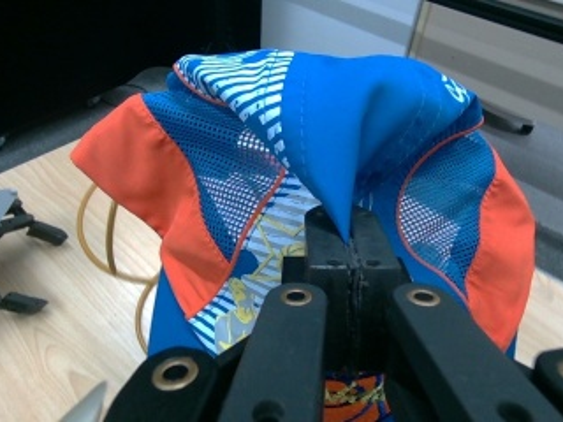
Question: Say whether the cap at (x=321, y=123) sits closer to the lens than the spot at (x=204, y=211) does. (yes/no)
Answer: Yes

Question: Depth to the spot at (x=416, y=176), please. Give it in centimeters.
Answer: 12.8 cm

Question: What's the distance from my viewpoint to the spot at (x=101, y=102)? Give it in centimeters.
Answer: 183.5 cm

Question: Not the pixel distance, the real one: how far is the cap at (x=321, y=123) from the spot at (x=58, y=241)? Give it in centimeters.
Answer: 49.2 cm

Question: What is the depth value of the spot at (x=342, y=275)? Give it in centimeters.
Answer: 8.2 cm

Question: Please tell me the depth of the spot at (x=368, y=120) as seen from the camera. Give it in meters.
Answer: 0.107 m

